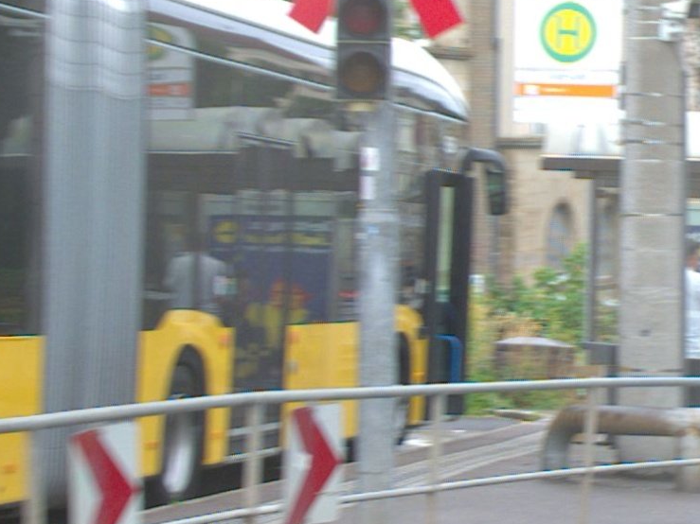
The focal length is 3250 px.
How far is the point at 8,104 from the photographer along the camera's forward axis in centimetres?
1589

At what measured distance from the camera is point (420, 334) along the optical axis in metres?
24.6

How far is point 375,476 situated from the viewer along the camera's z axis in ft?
44.0

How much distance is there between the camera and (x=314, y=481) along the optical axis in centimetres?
1303
